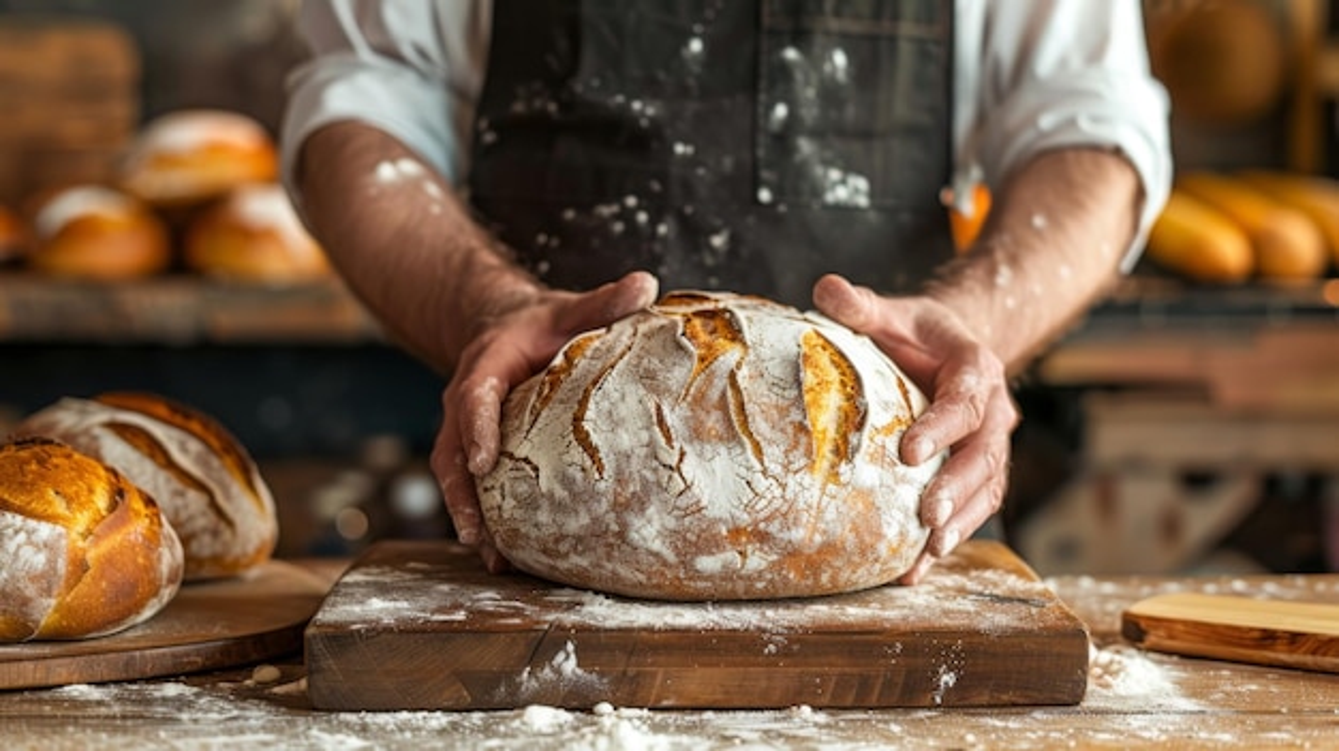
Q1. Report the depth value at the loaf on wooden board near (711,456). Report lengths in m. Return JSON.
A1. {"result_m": 1.50}

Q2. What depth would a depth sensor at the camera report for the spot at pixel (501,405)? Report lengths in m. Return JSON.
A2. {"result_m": 1.59}

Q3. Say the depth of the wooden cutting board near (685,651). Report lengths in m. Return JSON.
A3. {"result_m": 1.43}

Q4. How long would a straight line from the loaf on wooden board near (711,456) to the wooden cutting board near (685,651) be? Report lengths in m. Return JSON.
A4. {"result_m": 0.12}

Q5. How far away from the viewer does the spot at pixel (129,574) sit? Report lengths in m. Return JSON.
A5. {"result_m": 1.51}

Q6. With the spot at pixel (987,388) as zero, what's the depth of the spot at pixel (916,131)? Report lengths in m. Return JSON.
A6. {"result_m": 0.34}

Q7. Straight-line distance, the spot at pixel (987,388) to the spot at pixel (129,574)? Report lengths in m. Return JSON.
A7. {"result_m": 0.50}

